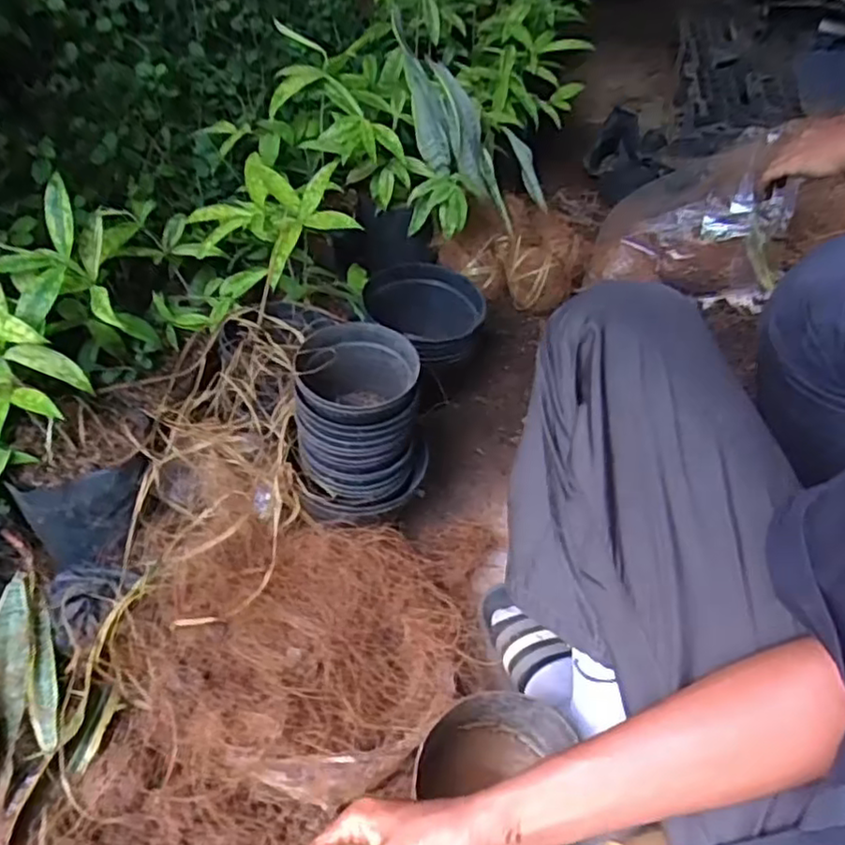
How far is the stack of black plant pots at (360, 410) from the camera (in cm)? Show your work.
Opposite edges: (351, 322), (366, 522)
True span: about 22.6 cm
Span in pixels = sqrt((366 - 351)^2 + (522 - 322)^2) = 201 px
Focal length: about 670 px
Depth = focal length * true span / span in pixels = 670 * 22.6 / 201 = 75.3 cm
